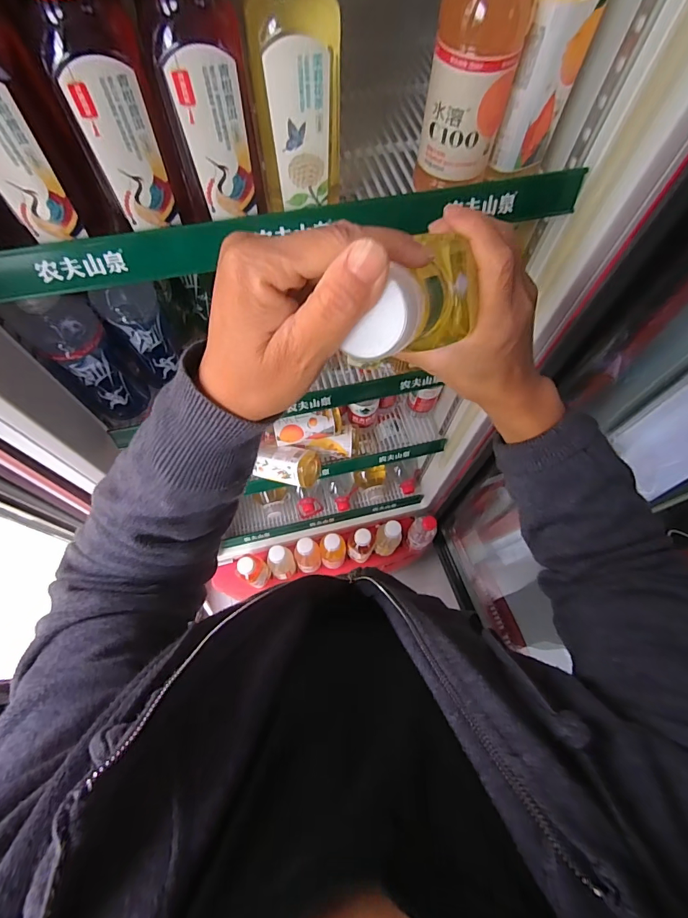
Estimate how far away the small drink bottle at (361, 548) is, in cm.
103.0
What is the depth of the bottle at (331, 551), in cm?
104.4
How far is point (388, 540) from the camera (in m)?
1.015
